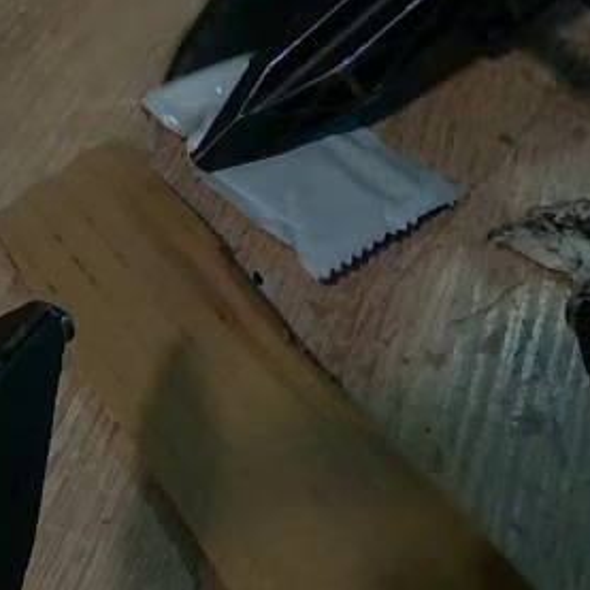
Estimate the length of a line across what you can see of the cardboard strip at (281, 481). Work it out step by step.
Real span ≈ 3.9 cm
Endpoints: (200, 555), (360, 411)
Span in pixels = √((360 − 200)² + (555 − 411)²) = 215 px
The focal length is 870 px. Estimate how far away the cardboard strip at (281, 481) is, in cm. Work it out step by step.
Distance = focal length × real span ÷ span in pixels = 870 × 3.9 ÷ 215 = 15.8 cm
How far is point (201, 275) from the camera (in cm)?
18.8
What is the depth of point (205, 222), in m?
0.199
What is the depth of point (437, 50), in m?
0.226
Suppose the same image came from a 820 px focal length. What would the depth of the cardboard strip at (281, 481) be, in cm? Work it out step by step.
Distance = focal length × real span ÷ span in pixels = 820 × 3.9 ÷ 215 = 14.9 cm
